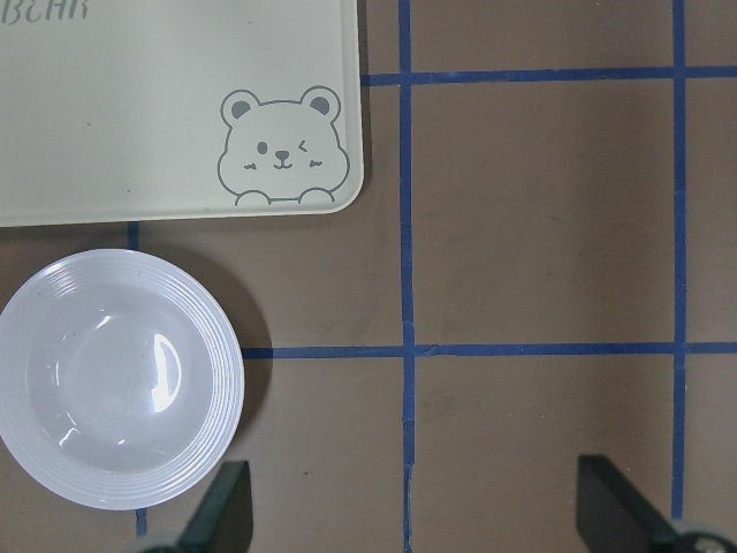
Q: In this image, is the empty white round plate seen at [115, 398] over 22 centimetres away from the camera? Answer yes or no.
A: Yes
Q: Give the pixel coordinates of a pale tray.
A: [138, 115]
